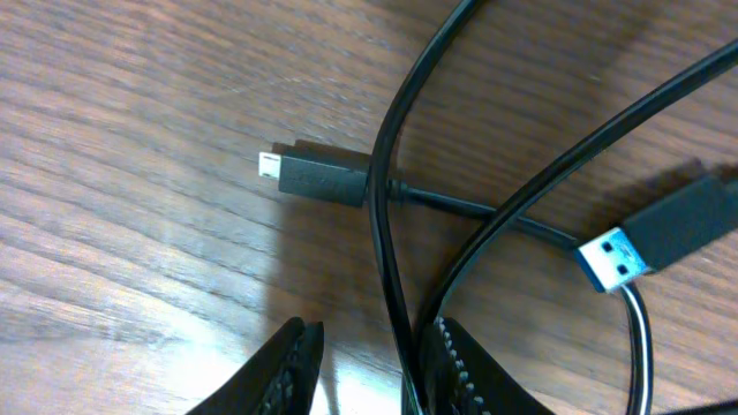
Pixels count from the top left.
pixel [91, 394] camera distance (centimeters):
10.2
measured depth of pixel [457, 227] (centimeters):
9.8
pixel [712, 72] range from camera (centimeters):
9.3
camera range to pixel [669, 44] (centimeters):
9.3
